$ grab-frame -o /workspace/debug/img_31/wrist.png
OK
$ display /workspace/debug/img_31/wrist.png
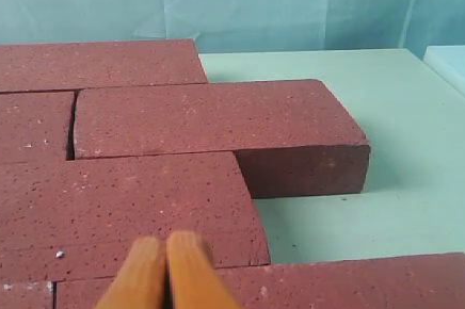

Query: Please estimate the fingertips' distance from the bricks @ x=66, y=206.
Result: 24.0 cm
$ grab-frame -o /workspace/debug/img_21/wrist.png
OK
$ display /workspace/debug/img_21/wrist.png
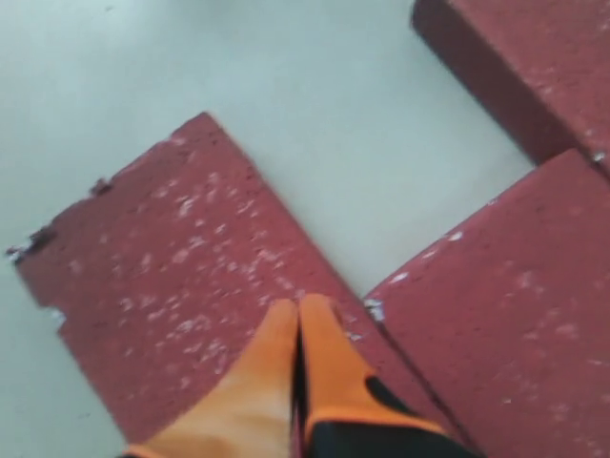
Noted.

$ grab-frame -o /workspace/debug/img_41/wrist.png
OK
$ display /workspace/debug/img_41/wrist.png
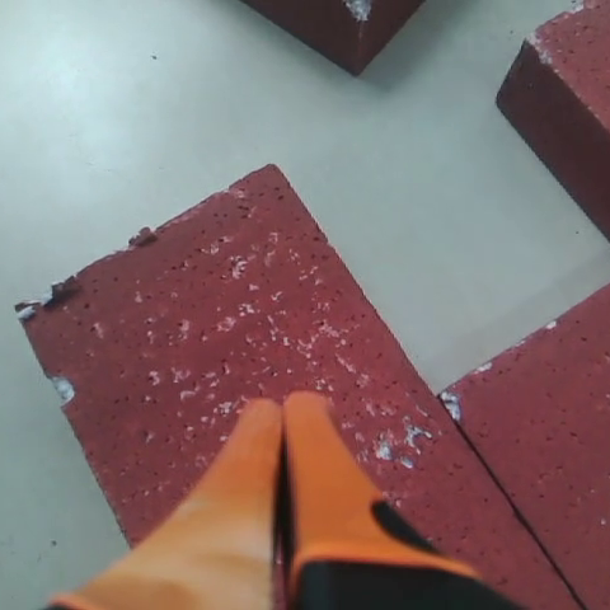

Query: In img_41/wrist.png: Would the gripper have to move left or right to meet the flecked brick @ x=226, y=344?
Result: left
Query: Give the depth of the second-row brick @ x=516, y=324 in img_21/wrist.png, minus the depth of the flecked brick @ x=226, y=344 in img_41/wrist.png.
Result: -4.1 cm
